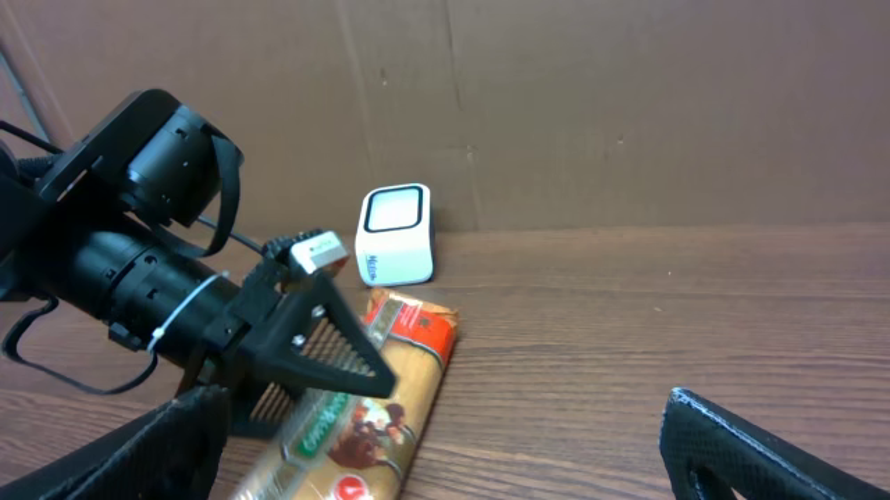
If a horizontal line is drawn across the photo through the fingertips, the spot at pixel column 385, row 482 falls below it.
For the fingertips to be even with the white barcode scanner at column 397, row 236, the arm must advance 42 centimeters.
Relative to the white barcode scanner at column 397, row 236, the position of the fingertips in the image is lower.
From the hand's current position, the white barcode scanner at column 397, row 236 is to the left.
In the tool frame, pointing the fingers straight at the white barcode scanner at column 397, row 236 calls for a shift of 5 centimeters to the left and 14 centimeters down.
